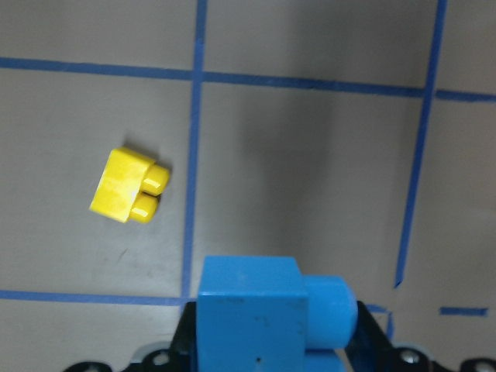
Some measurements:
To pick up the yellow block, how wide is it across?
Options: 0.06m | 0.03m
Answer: 0.06m
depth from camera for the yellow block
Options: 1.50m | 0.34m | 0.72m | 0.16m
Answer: 0.34m
